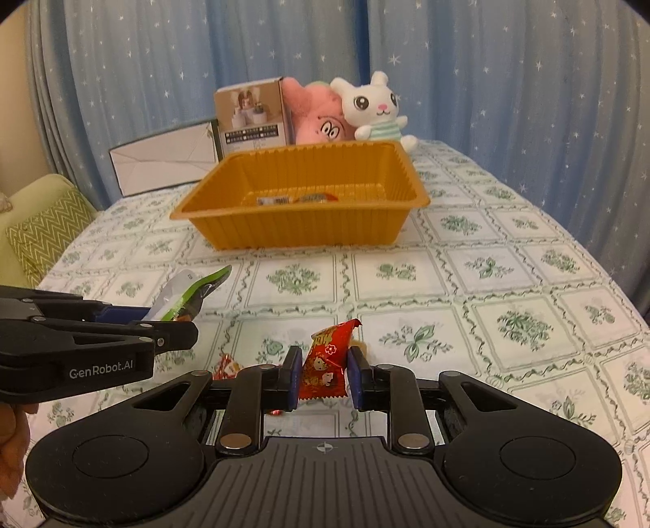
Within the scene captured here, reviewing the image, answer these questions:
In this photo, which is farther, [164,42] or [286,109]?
[164,42]

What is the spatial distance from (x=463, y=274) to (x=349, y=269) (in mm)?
113

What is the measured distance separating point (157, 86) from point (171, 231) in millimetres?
766

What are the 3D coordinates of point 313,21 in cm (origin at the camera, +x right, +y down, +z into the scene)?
(-2.7, -63.8, 54.4)

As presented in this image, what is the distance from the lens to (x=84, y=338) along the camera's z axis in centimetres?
9.3

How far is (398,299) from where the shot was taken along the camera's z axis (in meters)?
0.257

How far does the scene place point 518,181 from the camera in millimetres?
724

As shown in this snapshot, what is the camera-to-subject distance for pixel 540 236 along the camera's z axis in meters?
0.314

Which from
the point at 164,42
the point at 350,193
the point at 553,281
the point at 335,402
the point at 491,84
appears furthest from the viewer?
the point at 164,42

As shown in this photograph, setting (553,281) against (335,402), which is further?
(553,281)

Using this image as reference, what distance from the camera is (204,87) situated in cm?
75.4

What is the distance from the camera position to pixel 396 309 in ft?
0.813

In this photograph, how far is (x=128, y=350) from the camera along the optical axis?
105 millimetres

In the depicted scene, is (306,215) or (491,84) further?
(491,84)

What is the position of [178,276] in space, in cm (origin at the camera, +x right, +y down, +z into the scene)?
(-10.6, -0.3, 20.2)

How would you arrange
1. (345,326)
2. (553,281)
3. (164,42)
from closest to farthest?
(345,326) → (553,281) → (164,42)

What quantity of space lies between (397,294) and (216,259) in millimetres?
206

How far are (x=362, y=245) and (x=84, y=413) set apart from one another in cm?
32.3

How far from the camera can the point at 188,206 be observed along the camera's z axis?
1.043 feet

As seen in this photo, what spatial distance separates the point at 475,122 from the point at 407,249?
631 millimetres

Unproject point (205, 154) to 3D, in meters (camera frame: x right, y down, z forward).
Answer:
(-0.238, -0.253, 0.539)

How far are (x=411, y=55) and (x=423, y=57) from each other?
0.030m

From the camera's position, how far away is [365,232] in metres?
0.311
